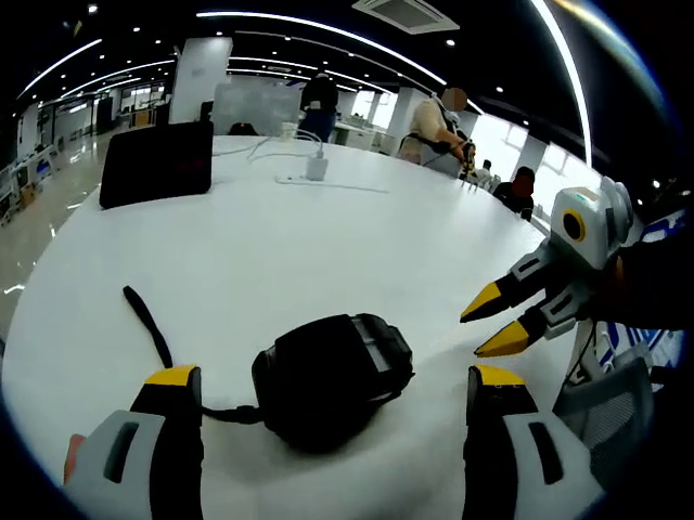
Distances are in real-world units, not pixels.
Straight-line distance, the spot at (x=429, y=148) to the spot at (x=157, y=297): 161.9 centimeters.
Straight-line distance, the spot at (x=395, y=118) to the spot at (x=401, y=212): 643.4 centimeters.
Straight-line distance, the spot at (x=295, y=286) to the spot at (x=301, y=68): 666.9 centimeters.
